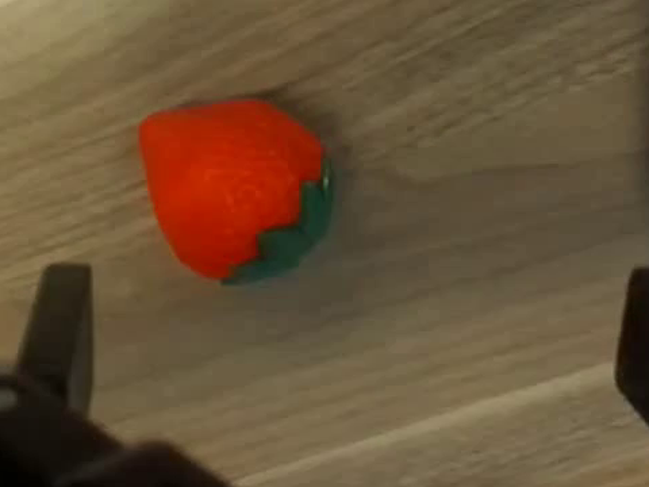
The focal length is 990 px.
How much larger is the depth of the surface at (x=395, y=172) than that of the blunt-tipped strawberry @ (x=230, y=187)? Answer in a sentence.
Taking the blunt-tipped strawberry @ (x=230, y=187) as the reference, the surface at (x=395, y=172) is farther away by 4.5 centimetres.
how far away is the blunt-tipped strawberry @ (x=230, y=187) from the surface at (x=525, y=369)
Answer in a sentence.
Taking depth into account, the surface at (x=525, y=369) and the blunt-tipped strawberry @ (x=230, y=187) are 11.3 centimetres apart.
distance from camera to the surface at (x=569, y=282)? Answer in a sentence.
The distance between the camera and the surface at (x=569, y=282) comes out to 27.7 centimetres.
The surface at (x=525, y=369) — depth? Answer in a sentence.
The surface at (x=525, y=369) appears at a camera distance of 28.8 centimetres.
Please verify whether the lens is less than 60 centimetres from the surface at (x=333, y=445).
yes
